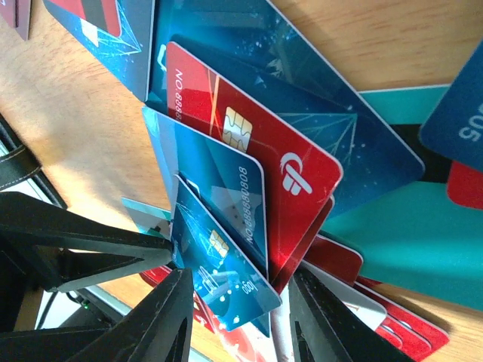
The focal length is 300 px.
Cutting the photo along a vertical line between the blue credit card at (230, 284) and the red VIP card at (465, 181), which half, right or left, would the red VIP card at (465, 181) end up in?
A: left B: right
B
Which way would you flick the red VIP card at (465, 181), left or right from the camera's view, to shrink its gap to the blue credit card at (230, 284)?
A: right B: left
B
In a NumPy image array indexed as img[row, col] with row 0 at the top, is the row index of the blue credit card at (230, 284) smaller than that of the red VIP card at (465, 181)?
A: yes B: no
B
If pixel size alone were used to judge real size, would that method overestimate or underestimate the blue credit card at (230, 284) relative to the red VIP card at (465, 181)?
A: underestimate B: overestimate
A
Pushing a blind up over this picture from the bottom, which disappears first: the red VIP card at (465, 181) or the blue credit card at (230, 284)?
A: the red VIP card B: the blue credit card
B
Stretching a string straight from the camera to each, which of the red VIP card at (465, 181) or the blue credit card at (230, 284) needs more string?
A: the blue credit card B: the red VIP card
A
